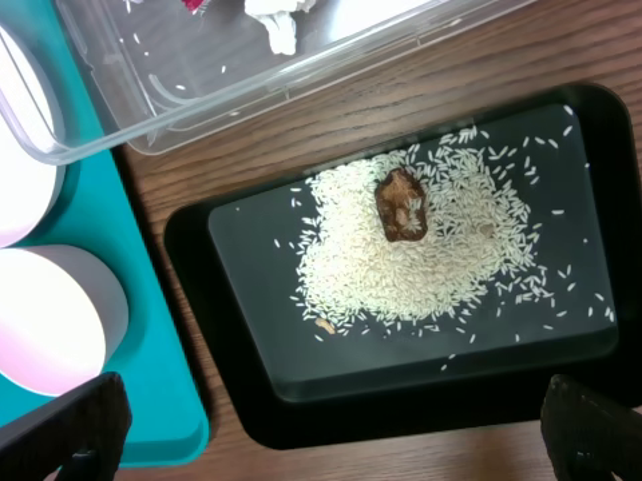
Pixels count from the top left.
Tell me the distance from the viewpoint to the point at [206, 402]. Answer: About 36.9 centimetres.
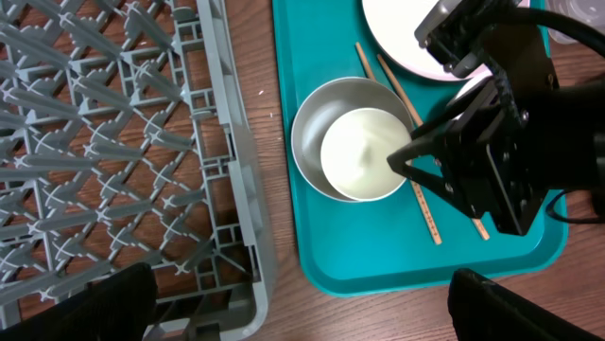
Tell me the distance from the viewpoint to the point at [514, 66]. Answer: About 16.1 centimetres.
